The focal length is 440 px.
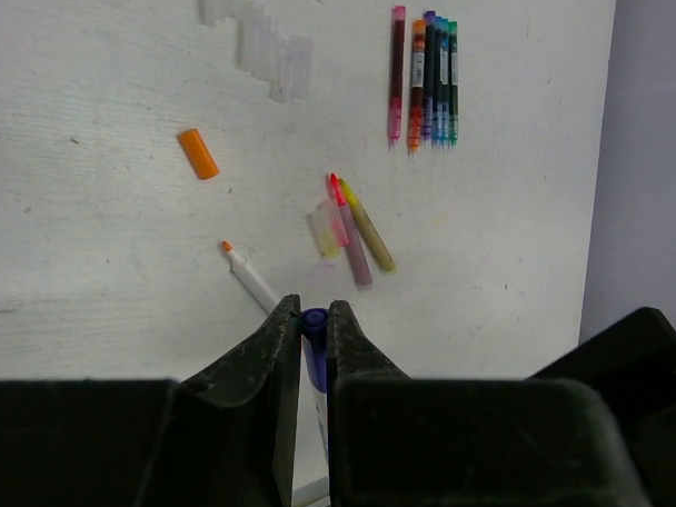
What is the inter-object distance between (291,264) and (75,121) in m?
0.167

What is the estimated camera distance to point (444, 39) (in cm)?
41.2

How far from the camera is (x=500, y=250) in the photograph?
21.42 inches

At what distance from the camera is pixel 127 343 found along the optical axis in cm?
26.0

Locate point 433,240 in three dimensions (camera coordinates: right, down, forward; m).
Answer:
(0.097, -0.013, 0.450)

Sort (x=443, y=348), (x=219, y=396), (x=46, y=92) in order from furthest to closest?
(x=443, y=348), (x=46, y=92), (x=219, y=396)

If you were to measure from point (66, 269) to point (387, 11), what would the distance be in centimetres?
31.7

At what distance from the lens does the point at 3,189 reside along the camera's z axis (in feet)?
0.697

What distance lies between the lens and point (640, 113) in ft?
2.331

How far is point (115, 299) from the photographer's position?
0.829ft

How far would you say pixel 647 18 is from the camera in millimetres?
705

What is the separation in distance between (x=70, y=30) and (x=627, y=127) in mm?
801

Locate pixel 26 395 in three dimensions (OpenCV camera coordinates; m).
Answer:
(-0.024, 0.011, 0.033)

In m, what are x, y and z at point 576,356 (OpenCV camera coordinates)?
(0.118, 0.051, 0.215)

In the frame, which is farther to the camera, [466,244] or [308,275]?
[466,244]

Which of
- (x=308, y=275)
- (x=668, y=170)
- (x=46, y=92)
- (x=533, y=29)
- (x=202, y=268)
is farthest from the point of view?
(x=668, y=170)

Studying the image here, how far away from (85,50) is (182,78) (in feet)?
0.174

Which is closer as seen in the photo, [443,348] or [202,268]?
[202,268]

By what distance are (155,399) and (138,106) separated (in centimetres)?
25.7

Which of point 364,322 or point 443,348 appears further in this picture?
point 443,348

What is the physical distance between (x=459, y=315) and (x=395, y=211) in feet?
0.546

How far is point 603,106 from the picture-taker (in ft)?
2.339

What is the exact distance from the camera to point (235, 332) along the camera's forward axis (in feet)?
1.011
